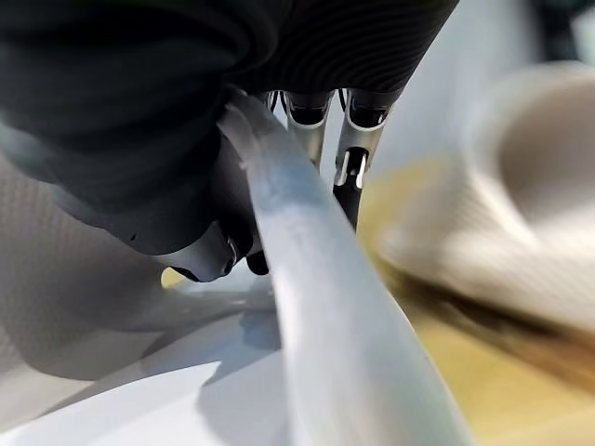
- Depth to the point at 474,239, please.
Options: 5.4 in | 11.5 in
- 5.4 in
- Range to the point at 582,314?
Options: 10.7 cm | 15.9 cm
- 10.7 cm
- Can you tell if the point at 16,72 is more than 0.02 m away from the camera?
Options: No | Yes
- Yes
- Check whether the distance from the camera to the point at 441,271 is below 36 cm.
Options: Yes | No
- Yes
